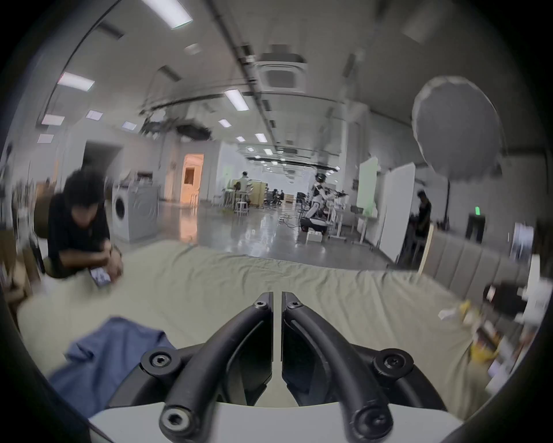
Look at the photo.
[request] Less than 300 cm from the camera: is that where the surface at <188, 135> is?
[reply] Nope
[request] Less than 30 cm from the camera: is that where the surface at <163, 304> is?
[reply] Nope
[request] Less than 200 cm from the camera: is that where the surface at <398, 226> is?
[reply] Nope
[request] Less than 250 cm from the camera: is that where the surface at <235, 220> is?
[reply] Nope
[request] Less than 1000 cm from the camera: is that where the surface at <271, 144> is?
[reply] Yep
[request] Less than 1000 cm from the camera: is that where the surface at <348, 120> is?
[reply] Yep
